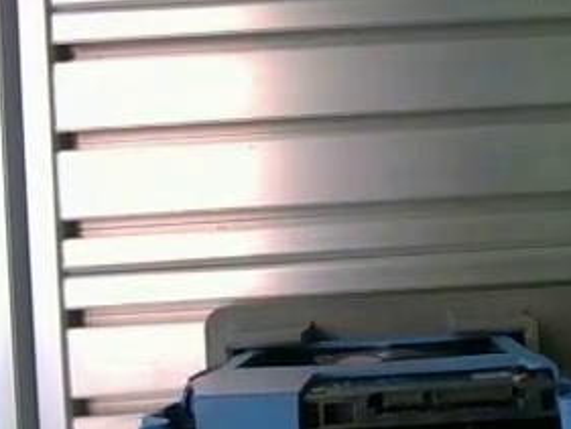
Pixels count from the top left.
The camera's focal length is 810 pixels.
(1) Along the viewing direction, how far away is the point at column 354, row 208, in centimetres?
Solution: about 36.2 centimetres
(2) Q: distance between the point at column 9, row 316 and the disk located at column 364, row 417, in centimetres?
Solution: about 22.5 centimetres
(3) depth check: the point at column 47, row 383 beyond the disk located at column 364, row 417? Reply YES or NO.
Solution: YES
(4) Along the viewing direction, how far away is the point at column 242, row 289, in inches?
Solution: about 14.5 inches
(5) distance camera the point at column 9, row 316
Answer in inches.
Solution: about 15.0 inches
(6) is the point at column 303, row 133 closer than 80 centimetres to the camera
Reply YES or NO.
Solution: YES
